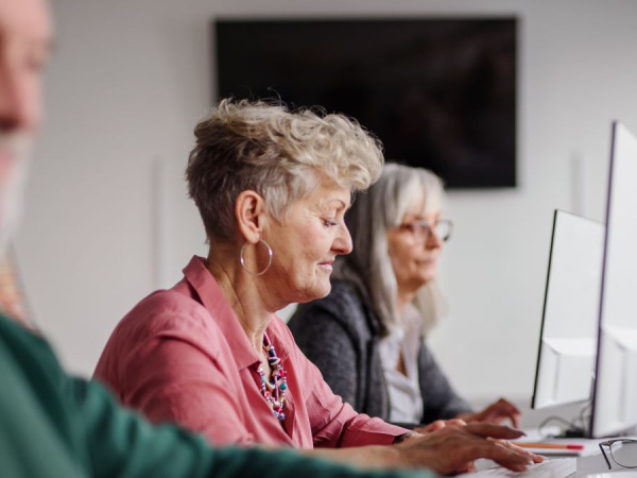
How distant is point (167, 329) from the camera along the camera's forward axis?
52.3 inches

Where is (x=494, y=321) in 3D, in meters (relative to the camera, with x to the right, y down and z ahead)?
(0.78, 0.37, 4.32)

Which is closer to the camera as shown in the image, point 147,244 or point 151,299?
point 151,299

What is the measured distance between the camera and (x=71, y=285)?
4.32 meters

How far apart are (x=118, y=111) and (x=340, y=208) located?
9.23 feet

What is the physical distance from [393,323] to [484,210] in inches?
70.3

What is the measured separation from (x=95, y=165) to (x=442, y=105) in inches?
62.0

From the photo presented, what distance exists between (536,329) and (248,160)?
297 centimetres

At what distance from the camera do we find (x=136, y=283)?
4.31 m

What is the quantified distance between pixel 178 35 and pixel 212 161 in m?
2.86

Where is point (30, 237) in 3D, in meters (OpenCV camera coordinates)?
(-1.29, -0.01, 4.32)

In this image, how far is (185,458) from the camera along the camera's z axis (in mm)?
923

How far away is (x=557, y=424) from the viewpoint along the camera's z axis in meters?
3.30

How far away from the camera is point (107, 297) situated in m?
4.32

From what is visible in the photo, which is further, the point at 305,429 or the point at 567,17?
the point at 567,17

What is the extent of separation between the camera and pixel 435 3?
434 cm

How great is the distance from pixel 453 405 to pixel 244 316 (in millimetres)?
1361

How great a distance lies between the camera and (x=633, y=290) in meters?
1.26

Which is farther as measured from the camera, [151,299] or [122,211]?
[122,211]

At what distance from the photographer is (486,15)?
432 centimetres

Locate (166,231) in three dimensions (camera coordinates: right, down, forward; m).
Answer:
(-0.68, -0.04, 4.30)
